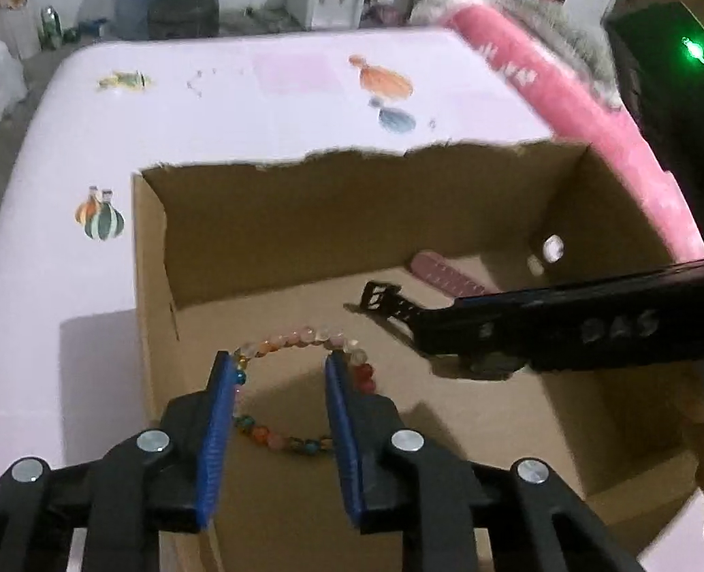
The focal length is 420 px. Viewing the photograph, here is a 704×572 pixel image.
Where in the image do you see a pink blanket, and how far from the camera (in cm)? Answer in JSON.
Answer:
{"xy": [537, 60], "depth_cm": 52.1}

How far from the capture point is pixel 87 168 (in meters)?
0.289

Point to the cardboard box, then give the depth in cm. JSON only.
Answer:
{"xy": [346, 210], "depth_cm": 22.9}

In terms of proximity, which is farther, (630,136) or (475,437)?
(630,136)

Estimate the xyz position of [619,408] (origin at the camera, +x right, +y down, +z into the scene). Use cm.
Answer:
(21.4, 9.7, 27.0)

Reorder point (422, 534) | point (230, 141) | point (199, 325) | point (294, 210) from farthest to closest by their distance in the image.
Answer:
point (230, 141) > point (199, 325) > point (294, 210) > point (422, 534)

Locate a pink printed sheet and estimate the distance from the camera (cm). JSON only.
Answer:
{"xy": [278, 73], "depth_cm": 42.4}

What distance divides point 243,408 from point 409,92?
39.3 centimetres

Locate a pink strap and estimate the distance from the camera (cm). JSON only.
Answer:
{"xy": [449, 271], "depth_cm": 29.6}

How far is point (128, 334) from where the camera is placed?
0.230 metres

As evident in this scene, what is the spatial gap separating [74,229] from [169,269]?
11.4cm

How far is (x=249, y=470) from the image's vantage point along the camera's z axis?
0.208m

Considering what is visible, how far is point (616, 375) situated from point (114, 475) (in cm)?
32.9

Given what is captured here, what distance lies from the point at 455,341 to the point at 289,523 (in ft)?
0.432

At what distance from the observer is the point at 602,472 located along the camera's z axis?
24.9cm

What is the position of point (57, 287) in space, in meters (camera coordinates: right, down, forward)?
(-0.196, 0.004, 0.231)

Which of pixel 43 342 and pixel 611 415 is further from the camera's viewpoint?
pixel 611 415

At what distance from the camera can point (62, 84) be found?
34.8cm

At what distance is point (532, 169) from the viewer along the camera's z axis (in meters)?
0.261

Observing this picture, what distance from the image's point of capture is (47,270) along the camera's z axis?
23.5 centimetres

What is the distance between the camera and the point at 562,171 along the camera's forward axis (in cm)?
27.7
